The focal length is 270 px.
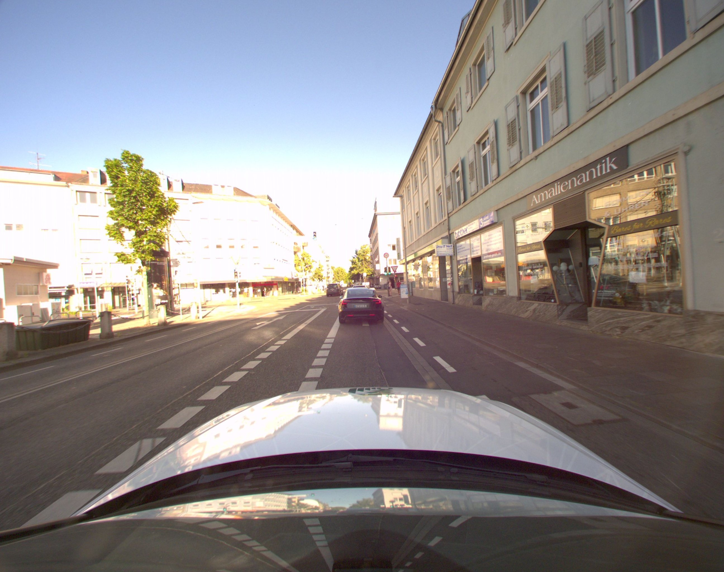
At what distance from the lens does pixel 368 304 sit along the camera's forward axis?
997 cm

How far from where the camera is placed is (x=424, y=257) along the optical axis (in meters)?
21.1

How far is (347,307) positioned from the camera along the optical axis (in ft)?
33.4

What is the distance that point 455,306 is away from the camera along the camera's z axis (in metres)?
14.0

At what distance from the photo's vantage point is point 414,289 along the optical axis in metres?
25.3

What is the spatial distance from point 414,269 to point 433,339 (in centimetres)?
2192

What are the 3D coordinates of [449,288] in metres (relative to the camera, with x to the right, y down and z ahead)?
(4.81, 0.25, 15.86)

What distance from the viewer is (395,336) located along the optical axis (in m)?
8.14

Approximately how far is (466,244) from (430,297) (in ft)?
24.3

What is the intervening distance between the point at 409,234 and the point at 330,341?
2020 centimetres

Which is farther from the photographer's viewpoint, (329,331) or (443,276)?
(443,276)

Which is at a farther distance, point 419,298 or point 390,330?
point 419,298

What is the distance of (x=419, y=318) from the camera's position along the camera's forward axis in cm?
1129

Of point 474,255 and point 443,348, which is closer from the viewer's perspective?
point 443,348

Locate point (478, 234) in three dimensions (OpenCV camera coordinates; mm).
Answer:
(4873, -2166, 11859)

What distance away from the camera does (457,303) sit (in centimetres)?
1461

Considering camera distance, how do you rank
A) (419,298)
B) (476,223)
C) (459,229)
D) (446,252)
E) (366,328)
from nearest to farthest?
(366,328) → (476,223) → (459,229) → (446,252) → (419,298)

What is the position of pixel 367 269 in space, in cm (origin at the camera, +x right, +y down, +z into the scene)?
(4, -326, 6110)

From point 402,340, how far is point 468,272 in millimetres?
8592

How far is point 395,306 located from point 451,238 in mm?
5490

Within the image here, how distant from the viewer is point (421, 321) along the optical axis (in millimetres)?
10455

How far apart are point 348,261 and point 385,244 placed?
9371 millimetres

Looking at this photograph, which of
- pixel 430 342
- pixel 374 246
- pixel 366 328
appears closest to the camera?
pixel 430 342
